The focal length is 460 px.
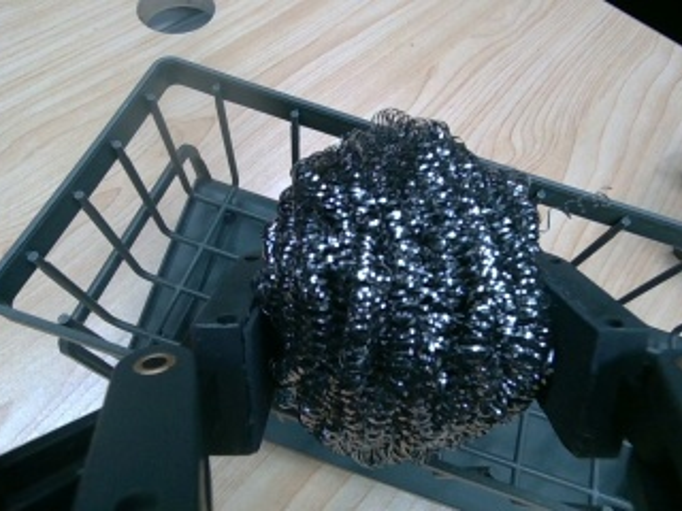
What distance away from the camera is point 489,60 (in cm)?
31.1

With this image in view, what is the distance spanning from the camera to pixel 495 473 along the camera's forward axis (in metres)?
0.18

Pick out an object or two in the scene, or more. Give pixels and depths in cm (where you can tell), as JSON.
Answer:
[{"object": "steel-wool scourer", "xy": [408, 288], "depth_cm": 6.7}, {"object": "grey wire basket", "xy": [60, 228]}]

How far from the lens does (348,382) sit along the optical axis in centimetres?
7.1

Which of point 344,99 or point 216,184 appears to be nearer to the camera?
point 216,184

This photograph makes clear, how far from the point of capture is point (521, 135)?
28.3 centimetres

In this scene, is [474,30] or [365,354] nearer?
[365,354]

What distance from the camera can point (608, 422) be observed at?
0.07 meters

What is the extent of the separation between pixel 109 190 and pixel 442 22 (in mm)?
245

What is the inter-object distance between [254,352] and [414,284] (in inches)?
1.16

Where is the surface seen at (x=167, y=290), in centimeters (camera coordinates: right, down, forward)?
(-7.1, 1.4, 19.0)

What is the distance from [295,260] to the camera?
7.2 cm

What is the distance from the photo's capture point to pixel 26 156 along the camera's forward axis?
250 millimetres

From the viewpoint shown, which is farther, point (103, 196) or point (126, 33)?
point (126, 33)

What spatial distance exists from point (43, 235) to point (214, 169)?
0.14 meters

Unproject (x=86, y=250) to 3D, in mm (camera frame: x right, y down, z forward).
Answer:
(-125, -3, 229)

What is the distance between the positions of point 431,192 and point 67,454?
0.07 meters

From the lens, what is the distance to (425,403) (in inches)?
2.80
